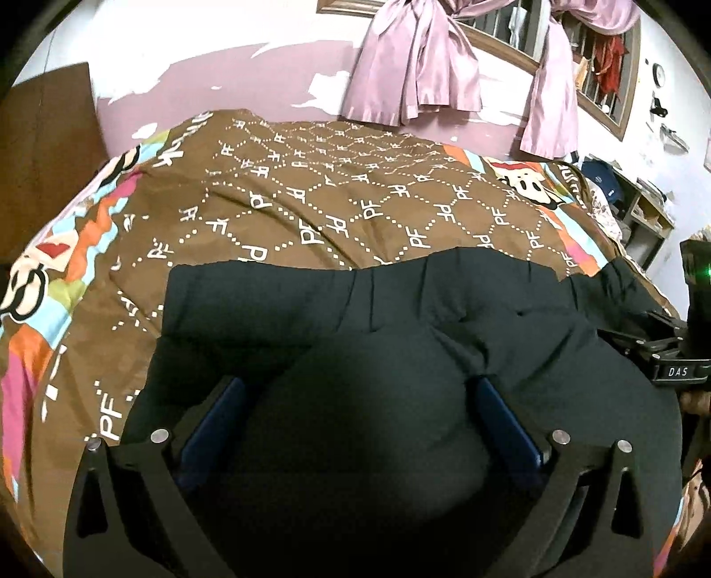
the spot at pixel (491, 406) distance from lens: 95 millimeters
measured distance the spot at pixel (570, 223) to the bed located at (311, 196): 804 millimeters
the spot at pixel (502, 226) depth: 372 millimeters
